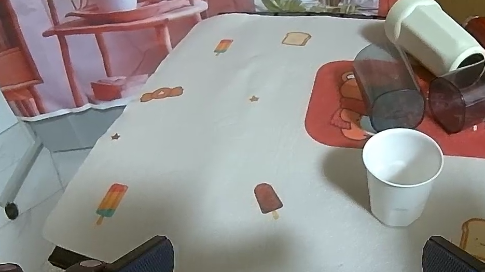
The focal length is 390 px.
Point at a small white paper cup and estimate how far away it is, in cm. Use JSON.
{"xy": [402, 160], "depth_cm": 32.5}
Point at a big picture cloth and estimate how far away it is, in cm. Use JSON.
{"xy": [235, 158], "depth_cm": 39.6}
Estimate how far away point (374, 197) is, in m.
0.307
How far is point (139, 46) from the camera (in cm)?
86.5
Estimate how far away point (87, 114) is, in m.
1.009
